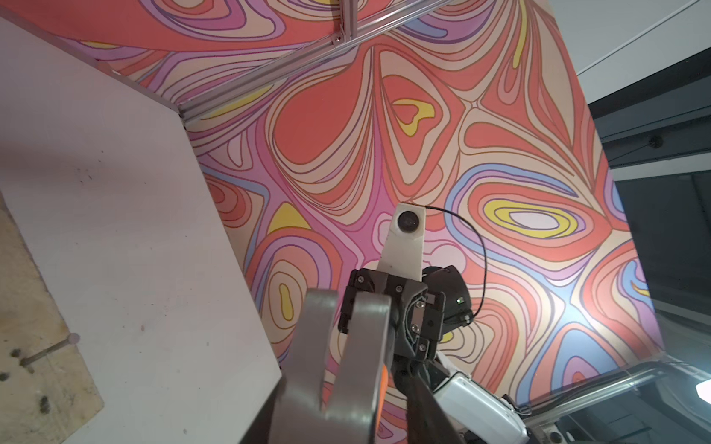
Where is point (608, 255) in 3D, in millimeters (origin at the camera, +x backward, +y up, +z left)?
(-743, -81, -641)

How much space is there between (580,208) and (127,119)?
997 millimetres

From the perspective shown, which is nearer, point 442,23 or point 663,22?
point 442,23

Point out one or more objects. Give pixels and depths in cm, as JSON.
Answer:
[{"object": "nail", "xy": [48, 354], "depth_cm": 21.8}]

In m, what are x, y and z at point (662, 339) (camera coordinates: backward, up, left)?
(-0.751, -0.285, -0.789)

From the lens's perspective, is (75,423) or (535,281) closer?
(75,423)

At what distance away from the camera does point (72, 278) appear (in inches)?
11.63

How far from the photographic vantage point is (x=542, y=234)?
2.434 ft

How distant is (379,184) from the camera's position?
0.741 metres

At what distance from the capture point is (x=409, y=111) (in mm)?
736

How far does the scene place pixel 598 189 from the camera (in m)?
0.738

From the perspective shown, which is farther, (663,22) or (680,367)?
(663,22)

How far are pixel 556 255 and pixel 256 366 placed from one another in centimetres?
76.1

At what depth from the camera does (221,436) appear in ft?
1.358

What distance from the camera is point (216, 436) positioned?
0.403 m

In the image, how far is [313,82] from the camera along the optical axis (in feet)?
2.408

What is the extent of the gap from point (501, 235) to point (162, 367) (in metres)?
0.743

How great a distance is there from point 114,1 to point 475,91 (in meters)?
0.724
